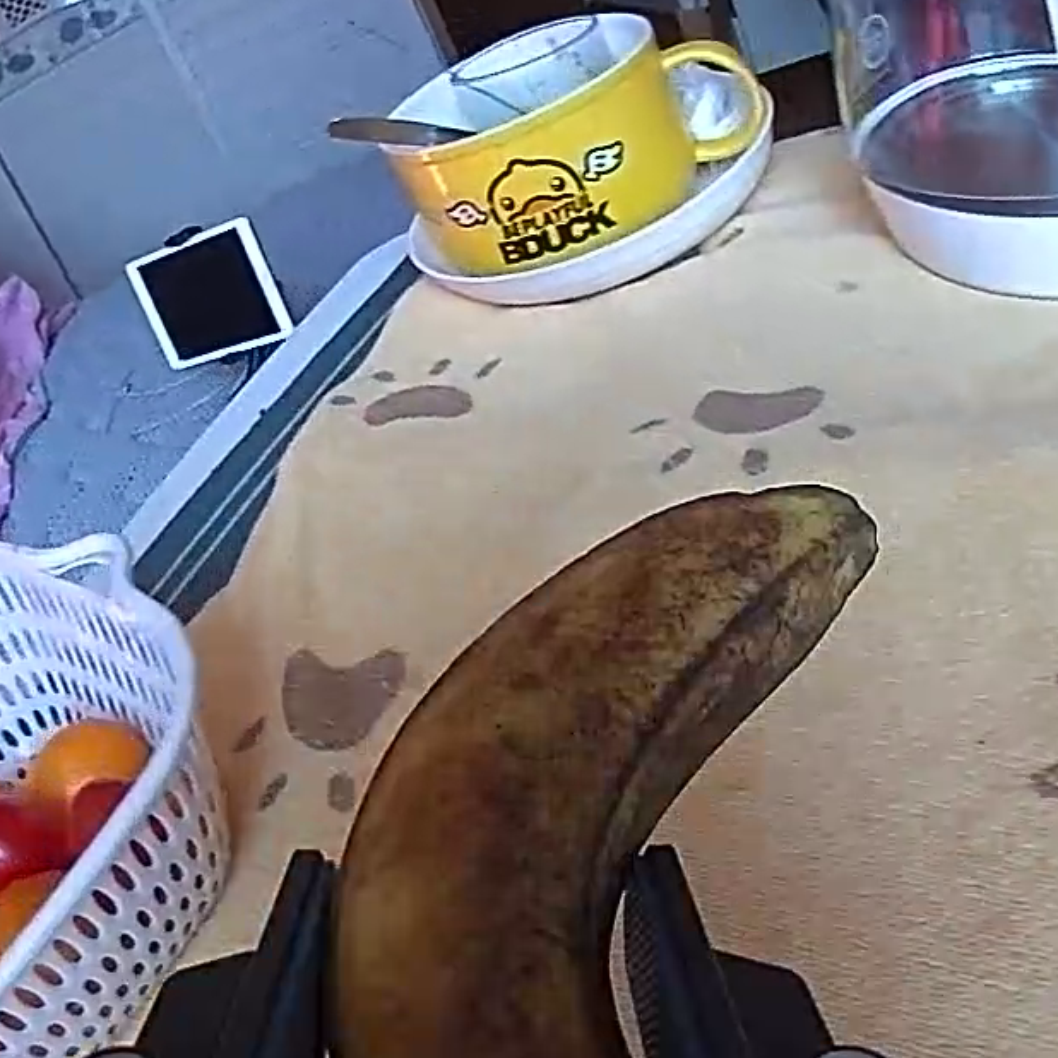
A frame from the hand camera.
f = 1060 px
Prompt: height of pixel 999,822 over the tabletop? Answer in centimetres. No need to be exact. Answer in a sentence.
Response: Measured up from the tabletop, pixel 999,822 is at 0 cm.

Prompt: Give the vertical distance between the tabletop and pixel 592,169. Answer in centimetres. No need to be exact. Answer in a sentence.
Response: Measured up from the tabletop, pixel 592,169 is at 5 cm.

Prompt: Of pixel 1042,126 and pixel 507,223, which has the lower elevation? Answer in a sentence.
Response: The one that's lower is pixel 507,223.

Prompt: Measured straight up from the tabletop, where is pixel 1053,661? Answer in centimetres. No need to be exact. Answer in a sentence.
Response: Relative to the tabletop, the height of pixel 1053,661 is 0 cm.

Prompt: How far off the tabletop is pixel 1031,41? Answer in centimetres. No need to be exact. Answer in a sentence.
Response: Measured up from the tabletop, pixel 1031,41 is at 8 cm.

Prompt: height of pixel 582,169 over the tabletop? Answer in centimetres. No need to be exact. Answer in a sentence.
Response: Pixel 582,169 is 5 cm above the tabletop.

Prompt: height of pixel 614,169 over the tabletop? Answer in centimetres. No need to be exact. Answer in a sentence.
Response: Pixel 614,169 is 4 cm above the tabletop.

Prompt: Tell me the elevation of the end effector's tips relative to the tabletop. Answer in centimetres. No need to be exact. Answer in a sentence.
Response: The fingertips are 9 cm off the tabletop.

